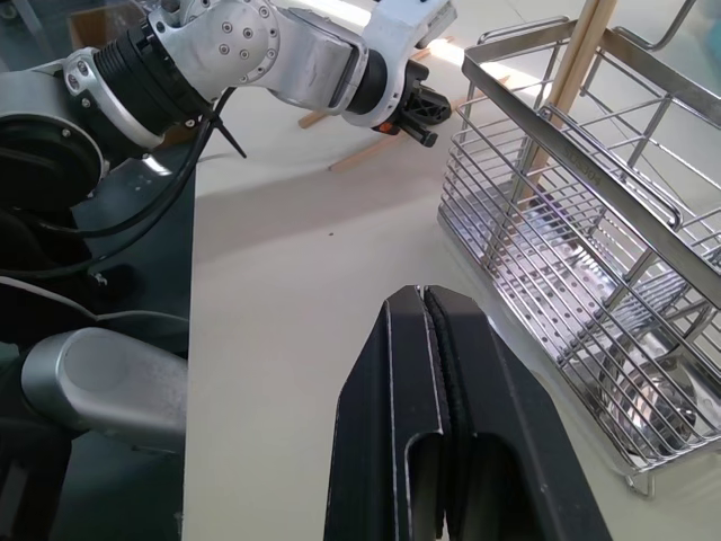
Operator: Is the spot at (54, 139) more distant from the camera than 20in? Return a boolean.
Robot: False
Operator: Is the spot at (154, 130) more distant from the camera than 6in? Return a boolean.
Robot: True
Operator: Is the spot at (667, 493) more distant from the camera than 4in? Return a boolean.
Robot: True
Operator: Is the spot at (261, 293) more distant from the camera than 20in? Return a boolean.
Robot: False
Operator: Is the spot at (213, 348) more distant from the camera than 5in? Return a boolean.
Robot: True
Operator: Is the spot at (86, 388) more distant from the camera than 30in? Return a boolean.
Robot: False
